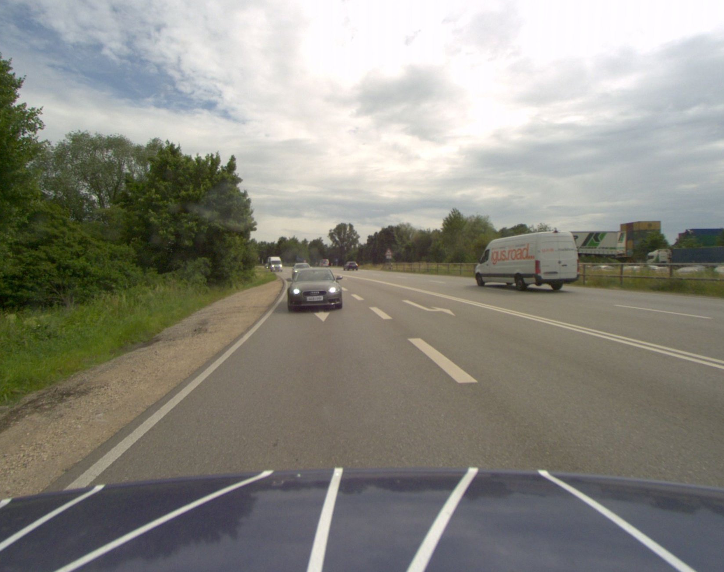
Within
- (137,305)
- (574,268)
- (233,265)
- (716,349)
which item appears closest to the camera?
(716,349)

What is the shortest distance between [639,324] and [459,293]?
32.7 feet

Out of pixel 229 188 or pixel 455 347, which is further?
pixel 229 188

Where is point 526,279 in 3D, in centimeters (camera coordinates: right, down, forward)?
(720, -31, 1808)

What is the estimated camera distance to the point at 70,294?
1491cm

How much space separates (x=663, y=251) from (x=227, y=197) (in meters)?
75.5

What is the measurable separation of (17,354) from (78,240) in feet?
39.5

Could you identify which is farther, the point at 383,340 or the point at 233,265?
the point at 233,265

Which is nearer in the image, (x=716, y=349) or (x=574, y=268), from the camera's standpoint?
(x=716, y=349)

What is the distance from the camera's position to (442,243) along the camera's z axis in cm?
7133

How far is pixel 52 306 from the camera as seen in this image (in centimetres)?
1527

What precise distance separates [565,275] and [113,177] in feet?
110

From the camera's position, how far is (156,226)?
22.4 m

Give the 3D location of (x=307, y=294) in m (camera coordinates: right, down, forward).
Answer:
(-1.83, 0.27, 12.92)

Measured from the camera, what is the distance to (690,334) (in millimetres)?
8619

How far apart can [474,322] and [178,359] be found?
7.27m

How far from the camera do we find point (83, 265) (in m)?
15.4

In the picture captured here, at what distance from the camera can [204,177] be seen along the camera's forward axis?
86.1 feet

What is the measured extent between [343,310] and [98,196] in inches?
1338

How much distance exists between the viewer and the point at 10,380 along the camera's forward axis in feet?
19.8

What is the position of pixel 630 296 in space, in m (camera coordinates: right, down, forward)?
(10.29, 0.37, 16.07)

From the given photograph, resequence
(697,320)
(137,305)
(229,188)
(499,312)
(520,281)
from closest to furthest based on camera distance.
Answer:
(697,320)
(499,312)
(137,305)
(520,281)
(229,188)

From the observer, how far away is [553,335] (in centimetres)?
887
